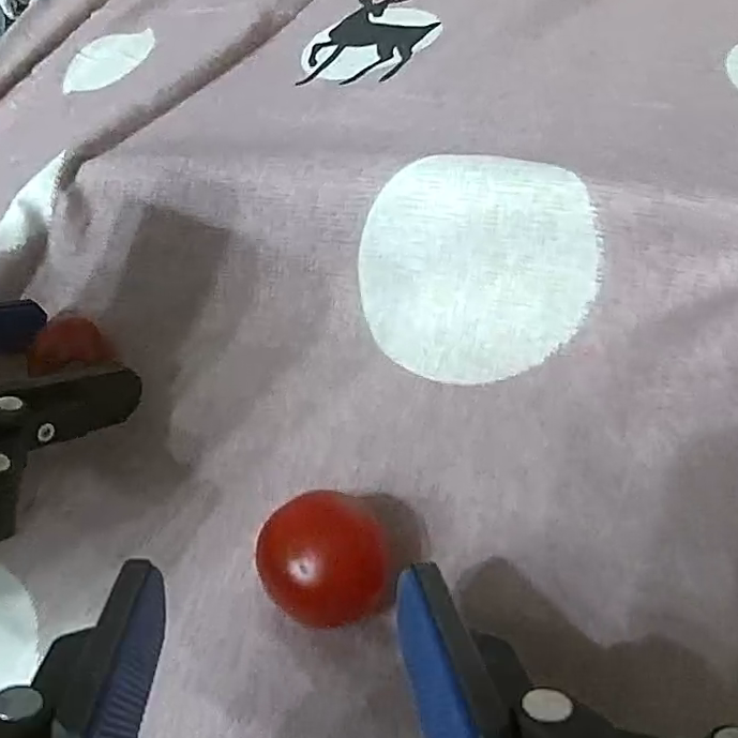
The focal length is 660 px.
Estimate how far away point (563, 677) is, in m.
0.116
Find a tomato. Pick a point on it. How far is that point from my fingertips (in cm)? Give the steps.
Where the fingertips would meet: at (291, 594), depth ≈ 12.9 cm
Tomato: at (320, 543), depth ≈ 13.2 cm
Forward = object depth − fingertip depth = 13.2 − 12.9 = 0.3 cm
Right of the fingertips ≈ 0.6 cm
Down from the fingertips ≈ -1.0 cm
Straight-line distance = √(forward² + right² + down²) = √(0.3² + 0.6² + (-1.0)²) = 1.2 cm
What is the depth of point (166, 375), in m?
0.205
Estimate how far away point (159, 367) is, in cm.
20.8
